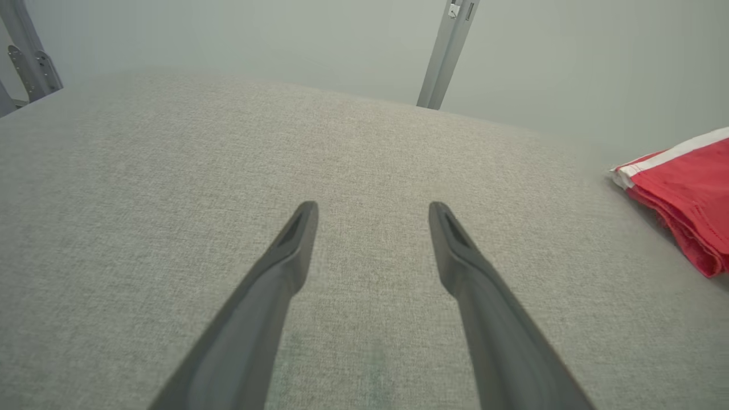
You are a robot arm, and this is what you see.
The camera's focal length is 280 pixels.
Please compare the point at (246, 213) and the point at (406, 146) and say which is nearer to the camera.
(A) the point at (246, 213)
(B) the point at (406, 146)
A
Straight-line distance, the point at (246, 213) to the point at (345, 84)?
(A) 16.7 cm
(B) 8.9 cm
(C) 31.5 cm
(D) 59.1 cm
D
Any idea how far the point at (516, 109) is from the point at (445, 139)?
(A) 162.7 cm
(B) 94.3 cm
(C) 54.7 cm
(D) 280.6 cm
C
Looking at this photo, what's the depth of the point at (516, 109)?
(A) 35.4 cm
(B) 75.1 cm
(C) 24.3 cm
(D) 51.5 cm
B
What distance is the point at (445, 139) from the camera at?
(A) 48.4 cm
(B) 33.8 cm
B
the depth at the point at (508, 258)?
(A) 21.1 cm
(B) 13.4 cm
A
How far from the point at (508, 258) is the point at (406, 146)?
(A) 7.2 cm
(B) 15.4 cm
B
